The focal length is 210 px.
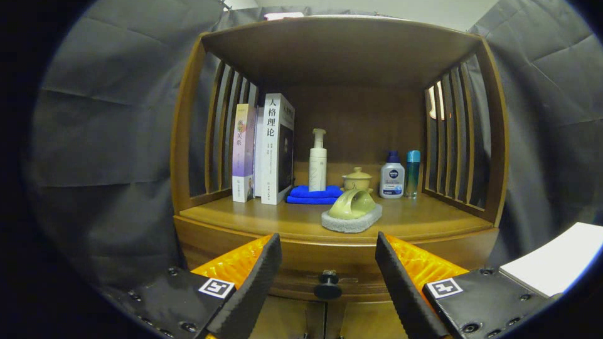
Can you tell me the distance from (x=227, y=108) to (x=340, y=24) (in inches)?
12.83

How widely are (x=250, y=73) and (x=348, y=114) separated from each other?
320 millimetres

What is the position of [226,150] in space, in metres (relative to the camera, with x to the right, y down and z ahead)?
(-0.180, -0.049, 0.463)

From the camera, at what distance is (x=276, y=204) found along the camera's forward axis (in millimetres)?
431

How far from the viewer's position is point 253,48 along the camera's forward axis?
0.357 m

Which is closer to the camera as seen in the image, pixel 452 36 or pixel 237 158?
pixel 452 36

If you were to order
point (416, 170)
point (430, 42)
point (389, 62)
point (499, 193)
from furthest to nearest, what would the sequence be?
point (416, 170)
point (389, 62)
point (430, 42)
point (499, 193)

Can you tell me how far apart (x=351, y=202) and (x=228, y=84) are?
16.08 inches

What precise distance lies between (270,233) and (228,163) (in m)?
0.256

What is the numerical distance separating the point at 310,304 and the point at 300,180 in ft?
1.335

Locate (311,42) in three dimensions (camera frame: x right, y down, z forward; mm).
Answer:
(9, -286, 332)

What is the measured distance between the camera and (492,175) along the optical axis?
0.224 meters

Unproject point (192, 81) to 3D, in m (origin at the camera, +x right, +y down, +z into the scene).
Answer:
(-0.209, -0.176, 0.307)

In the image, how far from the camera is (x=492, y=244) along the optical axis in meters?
0.197

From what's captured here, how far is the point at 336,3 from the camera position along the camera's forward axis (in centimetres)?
106.8

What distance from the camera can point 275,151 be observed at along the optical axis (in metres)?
0.422

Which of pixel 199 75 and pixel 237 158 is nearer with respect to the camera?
pixel 199 75

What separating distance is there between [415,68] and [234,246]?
0.567 meters

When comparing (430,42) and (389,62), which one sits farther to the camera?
(389,62)

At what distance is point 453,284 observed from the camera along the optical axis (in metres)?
0.058

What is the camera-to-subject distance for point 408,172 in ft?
1.571

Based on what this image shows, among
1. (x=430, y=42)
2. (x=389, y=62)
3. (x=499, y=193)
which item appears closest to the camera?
(x=499, y=193)

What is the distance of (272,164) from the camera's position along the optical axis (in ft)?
1.394
